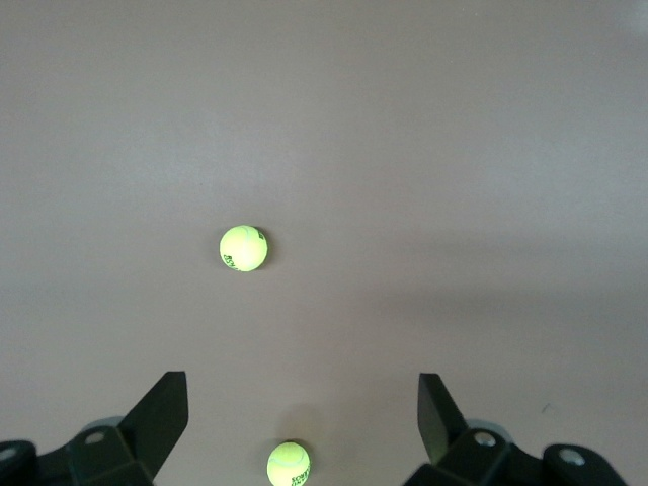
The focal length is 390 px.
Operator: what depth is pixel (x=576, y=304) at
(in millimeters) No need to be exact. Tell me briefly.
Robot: The depth of pixel (x=576, y=304) is 611mm.
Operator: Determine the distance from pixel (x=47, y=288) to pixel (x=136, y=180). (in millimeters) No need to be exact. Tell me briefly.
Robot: The segment joining pixel (x=47, y=288) and pixel (x=136, y=180) has a length of 233mm.
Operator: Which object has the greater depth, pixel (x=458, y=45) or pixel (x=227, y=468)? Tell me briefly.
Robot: Between pixel (x=227, y=468) and pixel (x=458, y=45), the one that lies farther from the camera is pixel (x=227, y=468).
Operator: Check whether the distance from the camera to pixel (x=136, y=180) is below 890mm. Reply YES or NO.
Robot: YES
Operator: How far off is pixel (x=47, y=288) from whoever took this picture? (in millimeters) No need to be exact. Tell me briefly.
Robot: Seen from the camera, pixel (x=47, y=288) lies at a depth of 630mm.
